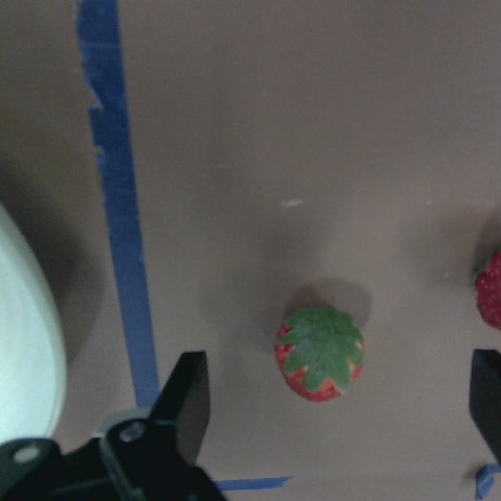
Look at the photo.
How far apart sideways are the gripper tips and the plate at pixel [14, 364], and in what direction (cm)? left by 10.4 centimetres
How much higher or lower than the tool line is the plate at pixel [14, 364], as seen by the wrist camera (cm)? up by 0.2 centimetres
